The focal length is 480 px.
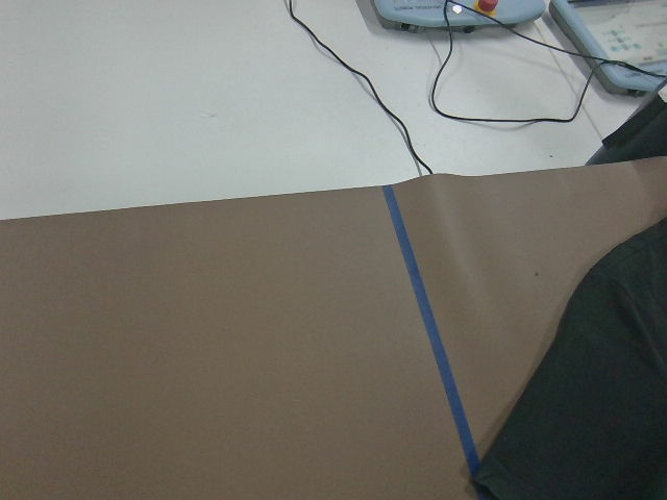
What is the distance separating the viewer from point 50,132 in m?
0.561

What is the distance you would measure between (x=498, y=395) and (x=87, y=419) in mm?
313

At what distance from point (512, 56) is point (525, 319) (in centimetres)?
51.8

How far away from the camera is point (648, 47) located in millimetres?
805

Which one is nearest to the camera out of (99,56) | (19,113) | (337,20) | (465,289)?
(465,289)

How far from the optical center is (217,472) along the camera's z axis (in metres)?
0.336

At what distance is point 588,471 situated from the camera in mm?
377

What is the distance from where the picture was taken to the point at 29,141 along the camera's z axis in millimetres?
550

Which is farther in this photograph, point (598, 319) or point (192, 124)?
point (192, 124)

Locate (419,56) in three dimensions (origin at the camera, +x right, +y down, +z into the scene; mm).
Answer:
(130, -299, 738)

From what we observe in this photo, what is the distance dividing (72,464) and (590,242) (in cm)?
48.8

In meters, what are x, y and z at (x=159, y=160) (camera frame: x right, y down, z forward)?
(-0.204, -0.108, 0.569)

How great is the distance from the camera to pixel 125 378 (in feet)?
1.163

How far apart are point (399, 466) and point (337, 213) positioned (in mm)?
222

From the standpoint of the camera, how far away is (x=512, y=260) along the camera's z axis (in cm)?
46.1

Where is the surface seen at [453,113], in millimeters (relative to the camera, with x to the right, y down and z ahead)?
(172, -201, 695)

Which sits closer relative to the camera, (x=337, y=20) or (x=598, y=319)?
(x=598, y=319)

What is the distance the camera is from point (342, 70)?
69.7cm

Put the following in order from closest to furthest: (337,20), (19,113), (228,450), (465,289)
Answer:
(228,450) → (465,289) → (19,113) → (337,20)

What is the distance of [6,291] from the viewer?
0.369 metres

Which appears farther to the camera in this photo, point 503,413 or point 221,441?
point 503,413

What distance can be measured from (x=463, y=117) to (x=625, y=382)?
41.8 cm

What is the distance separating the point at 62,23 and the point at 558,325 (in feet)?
2.325
